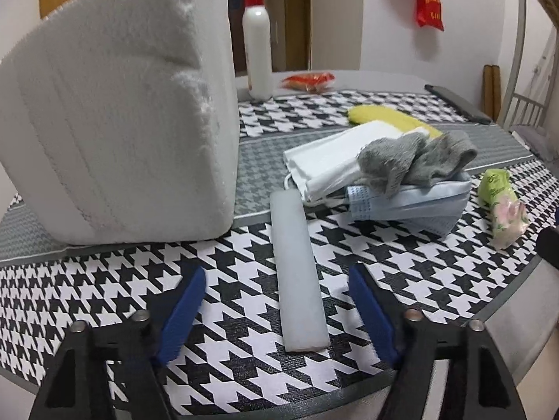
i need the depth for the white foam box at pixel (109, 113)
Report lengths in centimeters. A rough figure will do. 8 centimeters
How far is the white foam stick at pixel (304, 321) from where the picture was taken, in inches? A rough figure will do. 4 inches
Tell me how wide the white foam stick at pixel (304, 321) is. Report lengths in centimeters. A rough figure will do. 2 centimeters
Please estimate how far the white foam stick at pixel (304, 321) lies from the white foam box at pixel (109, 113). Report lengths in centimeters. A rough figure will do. 14 centimeters
